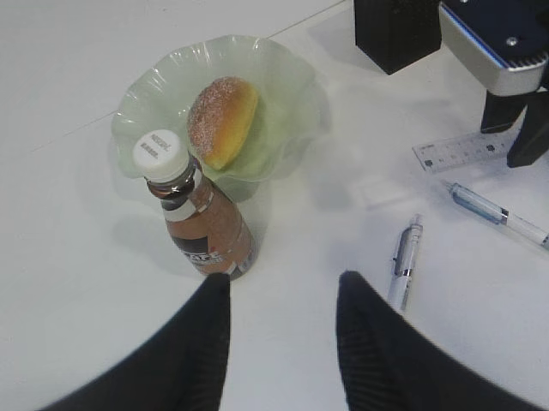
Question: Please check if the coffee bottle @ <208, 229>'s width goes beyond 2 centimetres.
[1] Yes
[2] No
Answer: 1

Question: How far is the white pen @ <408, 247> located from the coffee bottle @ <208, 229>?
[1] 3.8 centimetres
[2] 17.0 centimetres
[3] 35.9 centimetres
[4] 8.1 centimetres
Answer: 2

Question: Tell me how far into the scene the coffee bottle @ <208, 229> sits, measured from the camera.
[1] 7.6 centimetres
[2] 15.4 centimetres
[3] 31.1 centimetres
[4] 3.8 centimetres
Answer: 3

